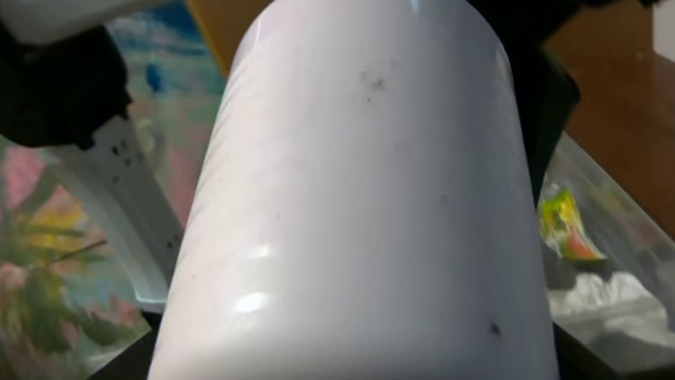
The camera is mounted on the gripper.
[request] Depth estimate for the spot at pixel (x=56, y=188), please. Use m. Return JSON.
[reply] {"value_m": 1.159}
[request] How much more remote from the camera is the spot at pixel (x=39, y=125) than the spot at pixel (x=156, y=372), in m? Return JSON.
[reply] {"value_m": 0.259}
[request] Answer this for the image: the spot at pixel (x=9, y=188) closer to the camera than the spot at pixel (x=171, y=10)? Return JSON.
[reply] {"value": false}
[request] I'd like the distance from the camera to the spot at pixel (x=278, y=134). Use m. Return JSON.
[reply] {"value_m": 0.074}
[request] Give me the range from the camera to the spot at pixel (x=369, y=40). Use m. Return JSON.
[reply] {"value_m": 0.080}
